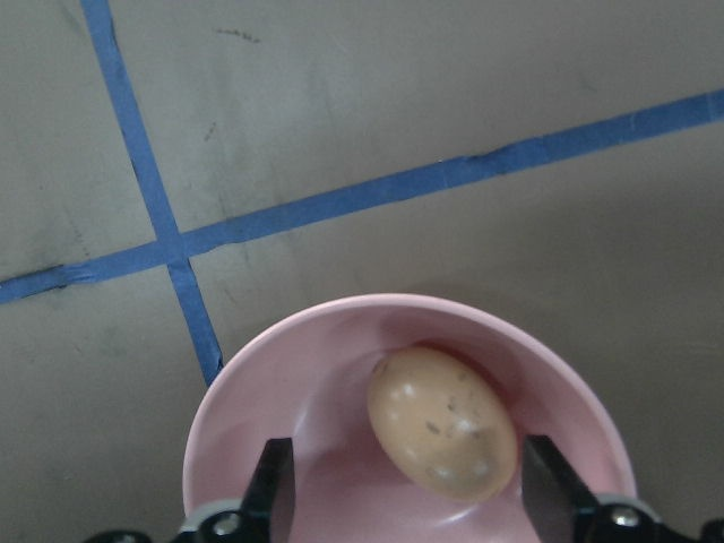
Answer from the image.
Query: Work out how long the egg at x=441, y=423 is. I need it in mm.
Result: Approximately 58 millimetres.
Query: The egg at x=441, y=423 — depth? I need it in mm.
Result: Approximately 169 millimetres.
Query: Does a 100 millimetres opening suffice to grasp the egg at x=441, y=423 across its width? Reply YES or NO.
Result: YES.
